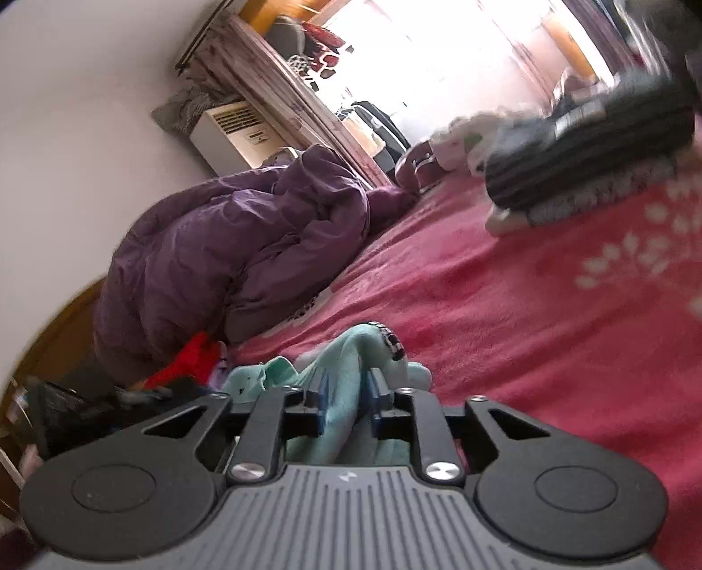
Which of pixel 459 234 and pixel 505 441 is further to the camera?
pixel 459 234

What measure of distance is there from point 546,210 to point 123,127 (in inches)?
96.09

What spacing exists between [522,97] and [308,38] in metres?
1.995

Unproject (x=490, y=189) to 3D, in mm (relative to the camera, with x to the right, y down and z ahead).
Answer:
(118, -82, 254)

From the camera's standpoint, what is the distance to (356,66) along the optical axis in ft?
9.173

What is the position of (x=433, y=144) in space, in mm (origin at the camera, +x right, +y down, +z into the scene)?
(170, -293, 629)

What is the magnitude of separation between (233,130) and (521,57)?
2.620 m

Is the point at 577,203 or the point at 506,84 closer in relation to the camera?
the point at 577,203

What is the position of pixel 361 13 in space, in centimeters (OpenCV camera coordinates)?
(11.6, -274.6, 250.2)

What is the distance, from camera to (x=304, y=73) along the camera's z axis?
218.1cm

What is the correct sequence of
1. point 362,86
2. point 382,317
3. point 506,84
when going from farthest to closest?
point 362,86 → point 506,84 → point 382,317

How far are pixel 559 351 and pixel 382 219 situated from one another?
624 millimetres

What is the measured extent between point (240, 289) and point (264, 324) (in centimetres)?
10.2

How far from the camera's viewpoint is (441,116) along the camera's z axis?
283.7 centimetres

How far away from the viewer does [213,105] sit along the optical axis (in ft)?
6.308

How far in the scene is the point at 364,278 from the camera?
50.9cm

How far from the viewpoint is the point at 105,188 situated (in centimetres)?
147.5

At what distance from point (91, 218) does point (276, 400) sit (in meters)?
1.927

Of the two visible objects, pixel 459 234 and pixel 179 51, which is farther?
pixel 179 51

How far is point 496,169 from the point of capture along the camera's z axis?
0.247 m

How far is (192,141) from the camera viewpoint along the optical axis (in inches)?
77.44

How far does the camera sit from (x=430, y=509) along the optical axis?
0.043 meters

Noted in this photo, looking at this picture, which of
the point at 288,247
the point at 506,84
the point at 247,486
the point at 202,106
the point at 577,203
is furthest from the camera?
the point at 506,84
